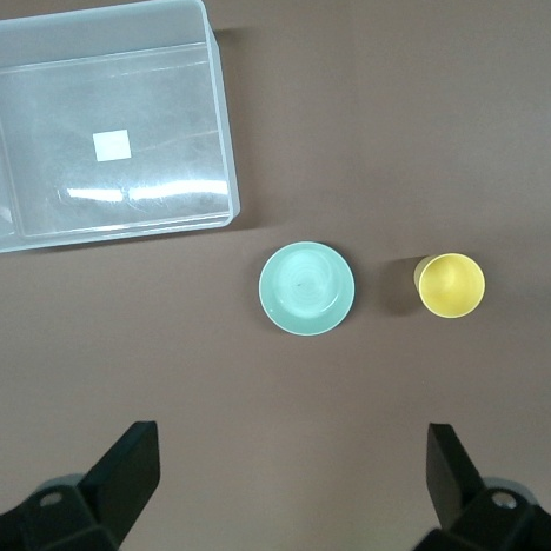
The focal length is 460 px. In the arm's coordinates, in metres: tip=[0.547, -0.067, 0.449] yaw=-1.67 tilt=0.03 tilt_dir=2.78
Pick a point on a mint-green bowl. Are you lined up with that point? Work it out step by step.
Mint-green bowl: at (306, 278)
Spot straight below the gripper: (316, 287)
Error right in the image ≈ -0.013 m
Error up in the image ≈ 0.012 m
Image right, in the arm's axes = (cos(yaw), sin(yaw)) = (cos(-1.67), sin(-1.67)) = (-0.099, -0.995)
Image up, in the arm's axes = (-sin(yaw), cos(yaw)) = (0.995, -0.099)
Move = error right × image right + error up × image up = -0.013 × (-0.099, -0.995) + 0.012 × (0.995, -0.099) = (0.013, 0.012) m
New position = tip + move = (0.547, -0.067) + (0.013, 0.012) = (0.560, -0.055) m
Distance to move = √(0.013² + 0.012²) = 0.018 m
Lined up (within 0.02 m)? 0.018 < 0.02, so yes
